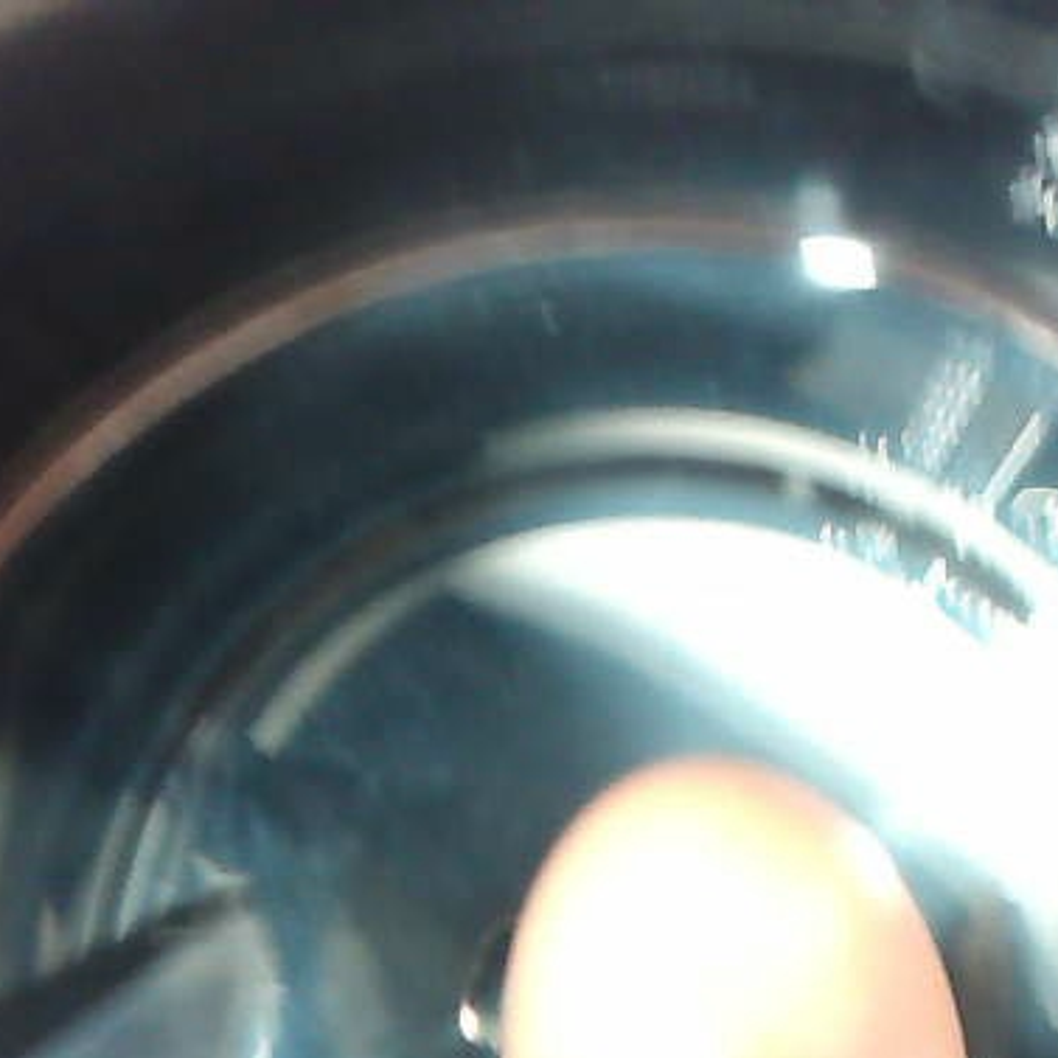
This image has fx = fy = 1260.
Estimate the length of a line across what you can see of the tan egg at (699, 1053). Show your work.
Actual size ≈ 3.5 cm
Edge pixels: (503, 1053), (963, 1053)
Apparent size = 963 - 503 = 460 px
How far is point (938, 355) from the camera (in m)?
0.15
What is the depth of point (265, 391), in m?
0.15
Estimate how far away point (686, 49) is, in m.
0.13
